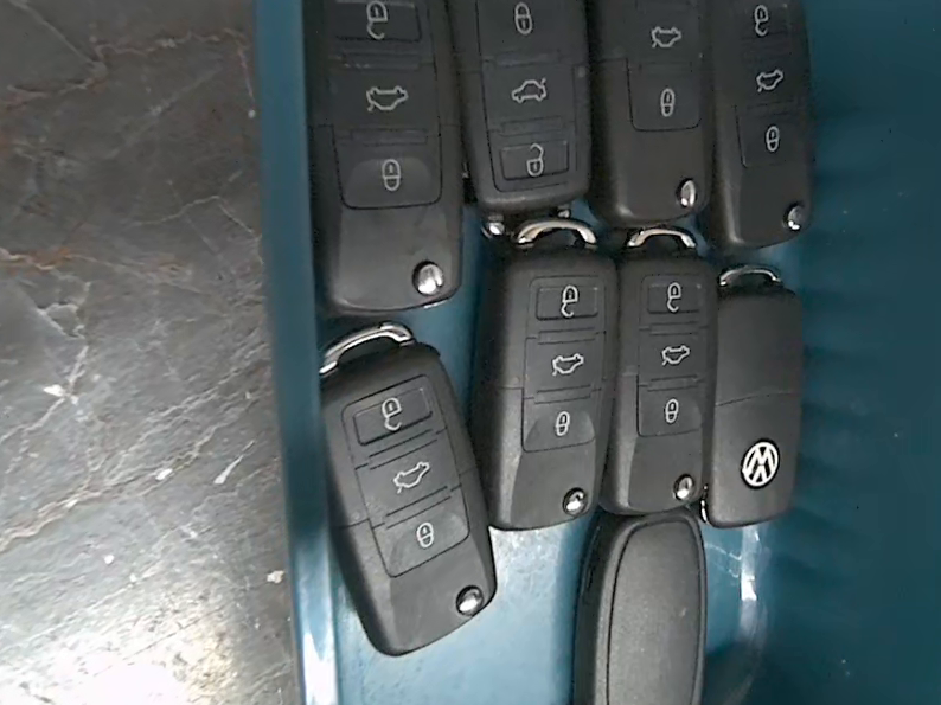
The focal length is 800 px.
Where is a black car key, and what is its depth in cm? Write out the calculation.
Pixel: (402, 469)
Opposite edges: (372, 328), (432, 641)
Apparent span = √((432 - 372)² + (641 - 328)²) = 319 px
Real span ≈ 6.8 cm
Depth = focal length × real span / apparent span = 800 × 6.8 / 319 = 17.1 cm
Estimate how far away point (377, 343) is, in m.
0.17
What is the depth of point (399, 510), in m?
0.17
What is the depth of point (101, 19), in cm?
14.7
